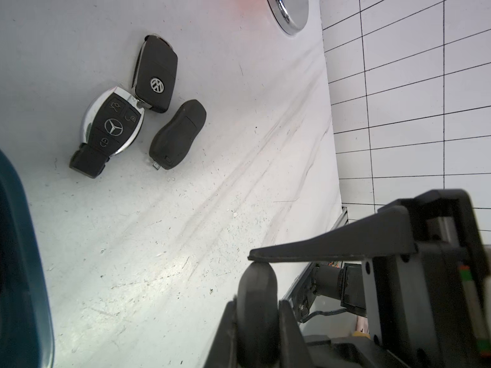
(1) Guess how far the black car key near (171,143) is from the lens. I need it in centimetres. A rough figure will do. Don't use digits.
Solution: Twenty-three centimetres.
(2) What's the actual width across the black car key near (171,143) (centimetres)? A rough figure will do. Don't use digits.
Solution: Four centimetres.
